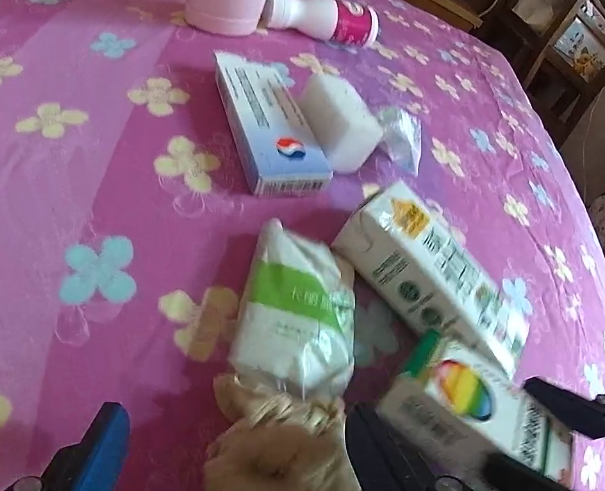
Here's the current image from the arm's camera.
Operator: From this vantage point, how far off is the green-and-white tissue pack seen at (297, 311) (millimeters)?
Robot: Maybe 163 mm.
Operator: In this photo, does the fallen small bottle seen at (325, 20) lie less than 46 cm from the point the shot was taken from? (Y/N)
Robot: Y
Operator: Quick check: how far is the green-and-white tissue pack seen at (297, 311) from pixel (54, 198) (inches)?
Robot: It comes to 5.2 in.
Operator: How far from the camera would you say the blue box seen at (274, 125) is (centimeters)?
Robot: Estimated at 22.7 cm.
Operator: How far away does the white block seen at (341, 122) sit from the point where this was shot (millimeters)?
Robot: 226 mm.
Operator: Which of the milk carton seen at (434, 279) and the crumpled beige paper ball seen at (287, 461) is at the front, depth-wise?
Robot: The crumpled beige paper ball, I think.
